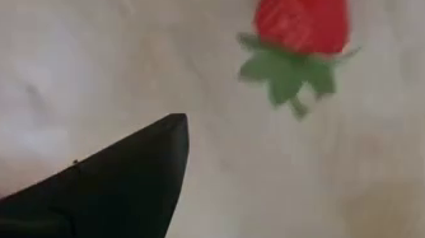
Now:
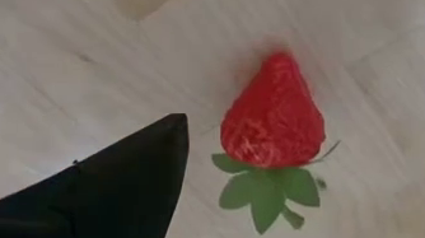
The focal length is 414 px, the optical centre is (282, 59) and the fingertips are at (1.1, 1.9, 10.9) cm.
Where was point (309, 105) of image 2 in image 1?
[345, 4]
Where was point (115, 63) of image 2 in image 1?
out of view
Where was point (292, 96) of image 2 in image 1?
out of view
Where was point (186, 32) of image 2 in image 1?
out of view
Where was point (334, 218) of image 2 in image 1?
[324, 125]
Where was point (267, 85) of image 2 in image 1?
out of view
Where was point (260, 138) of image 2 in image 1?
[297, 20]
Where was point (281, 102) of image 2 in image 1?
out of view
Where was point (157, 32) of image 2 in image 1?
out of view
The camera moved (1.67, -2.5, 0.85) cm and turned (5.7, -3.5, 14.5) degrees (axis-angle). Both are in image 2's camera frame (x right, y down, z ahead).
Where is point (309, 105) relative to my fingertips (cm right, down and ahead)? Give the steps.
Same point in image 1: (345, 4)
Lens distortion: small
Without the rotation = (345, 4) rotated by (-5.7, 3.5, -14.5) degrees = (359, 28)
Disparity in y = 28 − 105 = -77 px
Pixels from centre = 28 − 59 = -31 px
Depth = (focal length × move down − pixels from centre × move ahead) ÷ disparity = (414 × (-2.5) − (-31) × 0.85) ÷ (-77) = (-1035 − (-26.35)) ÷ (-77) = -1008.65 ÷ (-77) = 13.1 cm
Right of the camera = (x − centre x) × depth ÷ focal length = (309 − 282) × 13.1 ÷ 414 = 0.9 cm
Down from the camera = (y − centre y) × depth ÷ focal length = (105 − 59) × 13.1 ÷ 414 = 1.5 cm
Offset = (right, down, depth) − fingertips = (0.9, 1.5, 13.1) − (1.1, 1.9, 10.9) = (-0.2, -0.4, 2.2) cm
Between the fingers? no
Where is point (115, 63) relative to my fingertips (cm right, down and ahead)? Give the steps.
Same point in image 1: out of view, so can't triangulate
Depth ≈ 13.9 cm
Right of the camera = (x − centre x) × depth ÷ focal length = (115 − 282) × 13.9 ÷ 414 = -5.6 cm
Down from the camera = (y − centre y) × depth ÷ focal length = (63 − 59) × 13.9 ÷ 414 = 0.1 cm
Offset = (right, down, depth) − fingertips = (-5.6, 0.1, 13.9) − (1.1, 1.9, 10.9) = (-6.7, -1.8, 3.0) cm
Between the fingers? no
